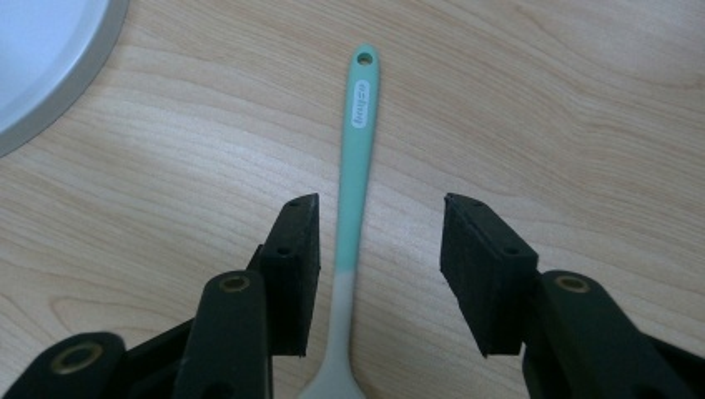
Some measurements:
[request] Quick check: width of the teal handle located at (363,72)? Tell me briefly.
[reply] 13 mm or so.
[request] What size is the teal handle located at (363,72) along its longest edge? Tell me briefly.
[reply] 108 mm.
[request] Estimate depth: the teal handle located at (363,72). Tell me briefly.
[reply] Around 171 mm.
